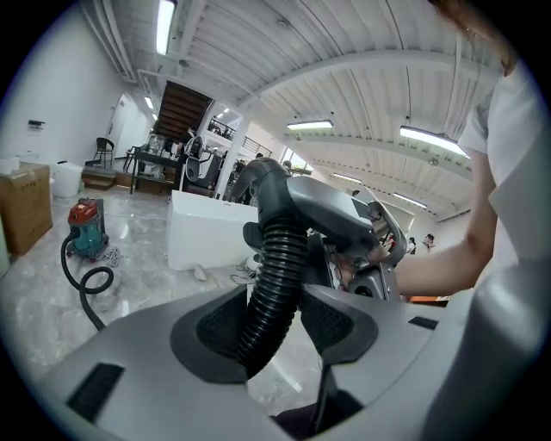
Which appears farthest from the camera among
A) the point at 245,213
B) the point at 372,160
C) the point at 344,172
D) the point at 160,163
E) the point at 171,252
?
the point at 344,172

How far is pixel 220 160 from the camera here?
354.7 centimetres

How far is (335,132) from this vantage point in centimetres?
267.1

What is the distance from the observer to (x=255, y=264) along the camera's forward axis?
1.423 metres

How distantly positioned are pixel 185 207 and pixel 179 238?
0.281m

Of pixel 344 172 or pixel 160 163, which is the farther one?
pixel 344 172

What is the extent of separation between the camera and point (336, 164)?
4.662 m

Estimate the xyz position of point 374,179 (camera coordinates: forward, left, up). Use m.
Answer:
(4.064, -3.752, 1.606)

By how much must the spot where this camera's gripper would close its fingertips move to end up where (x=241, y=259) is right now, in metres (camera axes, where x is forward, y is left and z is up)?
(1.398, 0.405, -0.395)

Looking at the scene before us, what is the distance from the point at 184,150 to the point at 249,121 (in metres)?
2.121

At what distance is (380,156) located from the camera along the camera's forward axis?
2574mm

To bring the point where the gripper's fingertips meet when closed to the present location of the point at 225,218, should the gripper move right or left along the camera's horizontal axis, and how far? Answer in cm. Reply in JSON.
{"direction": "left", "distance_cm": 46.6}

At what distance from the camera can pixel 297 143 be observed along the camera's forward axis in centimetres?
423.1

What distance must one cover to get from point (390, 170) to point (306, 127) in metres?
2.760

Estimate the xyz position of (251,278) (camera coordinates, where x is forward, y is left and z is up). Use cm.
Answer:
(136.5, 25.2, -62.2)

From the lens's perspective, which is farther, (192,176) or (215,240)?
(192,176)

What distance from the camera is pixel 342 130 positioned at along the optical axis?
2468mm

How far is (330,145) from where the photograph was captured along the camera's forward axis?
3.452m

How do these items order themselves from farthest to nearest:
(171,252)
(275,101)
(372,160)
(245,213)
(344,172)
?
1. (344,172)
2. (372,160)
3. (275,101)
4. (245,213)
5. (171,252)

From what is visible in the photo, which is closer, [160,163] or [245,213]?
[245,213]

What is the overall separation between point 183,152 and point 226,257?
218.3 cm

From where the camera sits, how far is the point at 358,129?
7.005 feet

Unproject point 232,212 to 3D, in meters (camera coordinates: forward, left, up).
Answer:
(1.442, 0.475, 0.114)

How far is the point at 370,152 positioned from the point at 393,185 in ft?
6.627

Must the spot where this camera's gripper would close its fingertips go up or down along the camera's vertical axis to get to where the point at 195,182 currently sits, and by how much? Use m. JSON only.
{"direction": "up", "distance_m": 1.206}

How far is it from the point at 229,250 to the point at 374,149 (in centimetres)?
341.6

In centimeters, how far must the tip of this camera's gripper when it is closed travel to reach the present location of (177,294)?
116.3
